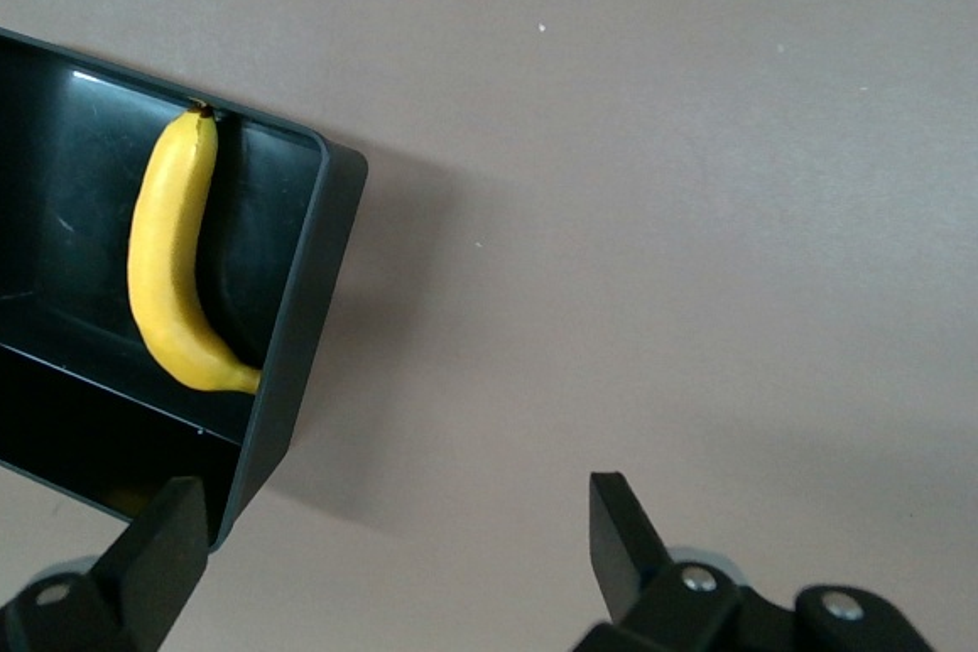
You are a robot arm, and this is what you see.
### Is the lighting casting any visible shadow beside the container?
Yes, a soft shadow on its right.

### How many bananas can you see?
There is one banana.

### Where does the banana at (176, 264) sit, left or right, with respect to the gripper?
Left

### Given the wrist camera frame, should the end effector be moved up or down to point directly at the banana at (176, 264)?
Up

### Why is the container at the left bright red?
It's not red; it's black.

